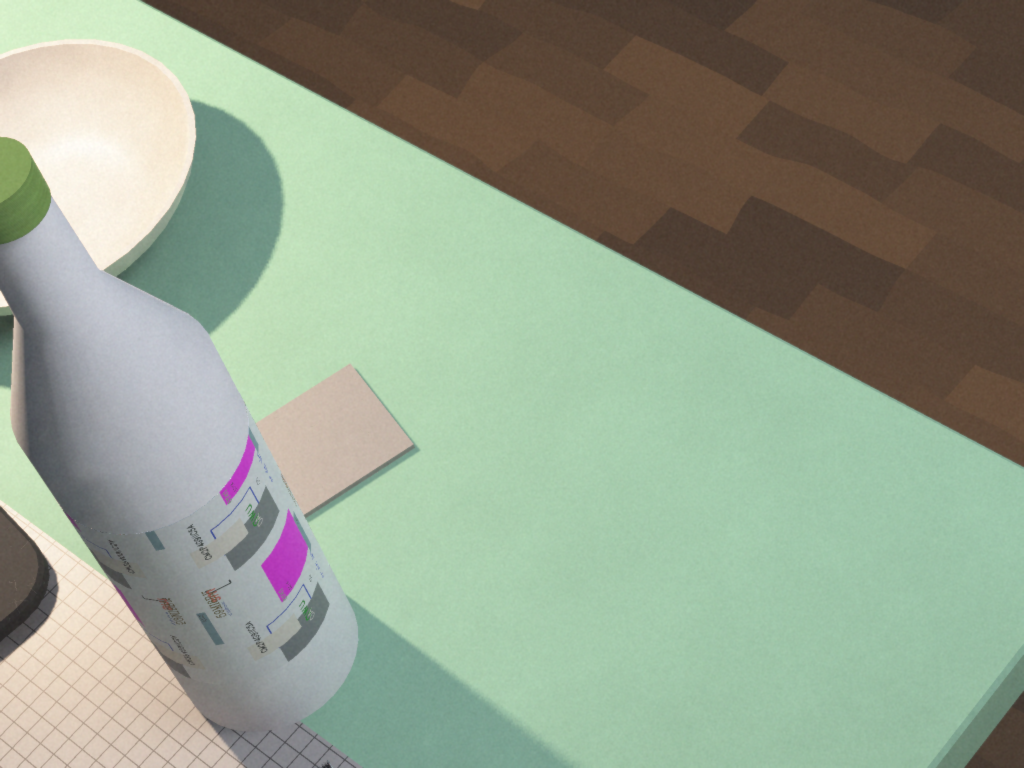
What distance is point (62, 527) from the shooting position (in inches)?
40.53

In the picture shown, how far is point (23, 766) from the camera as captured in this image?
0.961 m

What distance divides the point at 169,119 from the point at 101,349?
0.370 meters

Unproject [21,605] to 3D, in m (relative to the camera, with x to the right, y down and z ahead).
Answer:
(-0.208, 0.094, 0.997)

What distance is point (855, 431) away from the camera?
0.970 meters

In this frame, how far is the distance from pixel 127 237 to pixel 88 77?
0.304 feet

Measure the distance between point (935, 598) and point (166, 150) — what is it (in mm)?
439

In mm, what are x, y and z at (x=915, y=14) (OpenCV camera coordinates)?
(346, -317, 2019)

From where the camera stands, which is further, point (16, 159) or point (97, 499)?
point (97, 499)

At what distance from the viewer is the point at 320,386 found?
104.1 centimetres

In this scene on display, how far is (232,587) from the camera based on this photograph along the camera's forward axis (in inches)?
34.13

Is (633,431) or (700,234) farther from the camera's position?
(700,234)

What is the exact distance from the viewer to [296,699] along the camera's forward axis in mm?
934

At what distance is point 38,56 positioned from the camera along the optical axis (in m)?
1.155

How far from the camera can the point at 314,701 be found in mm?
942

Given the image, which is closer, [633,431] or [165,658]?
[165,658]

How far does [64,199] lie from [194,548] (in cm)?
35.1
